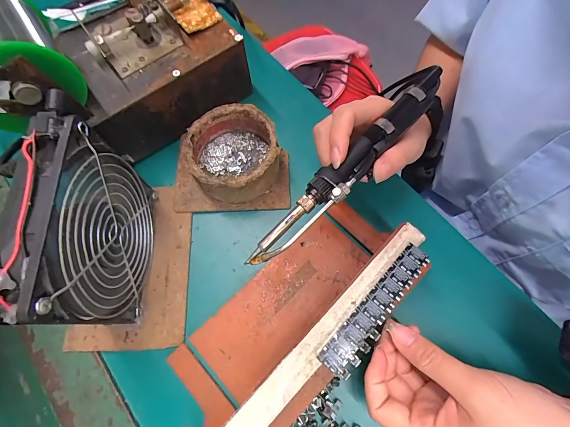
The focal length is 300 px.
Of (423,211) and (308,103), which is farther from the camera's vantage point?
(308,103)

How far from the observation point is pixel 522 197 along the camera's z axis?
0.230 metres

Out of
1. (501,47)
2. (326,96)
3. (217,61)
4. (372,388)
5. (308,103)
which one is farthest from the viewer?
(326,96)

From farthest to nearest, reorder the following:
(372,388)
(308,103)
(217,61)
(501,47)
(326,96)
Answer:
1. (326,96)
2. (308,103)
3. (217,61)
4. (501,47)
5. (372,388)

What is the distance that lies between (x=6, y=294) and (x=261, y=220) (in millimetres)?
182

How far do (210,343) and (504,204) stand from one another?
0.264 meters

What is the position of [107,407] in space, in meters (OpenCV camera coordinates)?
(-0.138, 0.151, 0.236)

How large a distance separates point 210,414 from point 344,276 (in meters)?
0.149

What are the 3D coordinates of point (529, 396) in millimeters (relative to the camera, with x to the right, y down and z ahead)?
(136, 102, 169)

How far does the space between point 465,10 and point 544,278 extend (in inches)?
9.91

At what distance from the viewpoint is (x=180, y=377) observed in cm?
24.0

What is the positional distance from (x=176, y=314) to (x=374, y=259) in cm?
16.9

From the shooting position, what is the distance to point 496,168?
0.242 meters

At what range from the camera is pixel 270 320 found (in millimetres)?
249

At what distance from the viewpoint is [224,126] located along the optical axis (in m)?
0.307

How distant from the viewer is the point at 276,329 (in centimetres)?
24.6

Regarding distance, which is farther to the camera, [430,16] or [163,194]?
[430,16]

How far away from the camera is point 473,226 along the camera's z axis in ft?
1.052

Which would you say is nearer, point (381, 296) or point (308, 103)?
point (381, 296)

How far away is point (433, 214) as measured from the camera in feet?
0.924

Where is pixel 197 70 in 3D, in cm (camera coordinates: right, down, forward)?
(-7.7, -12.5, 26.5)

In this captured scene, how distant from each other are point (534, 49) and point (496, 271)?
17.4cm

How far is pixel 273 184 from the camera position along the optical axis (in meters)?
0.291
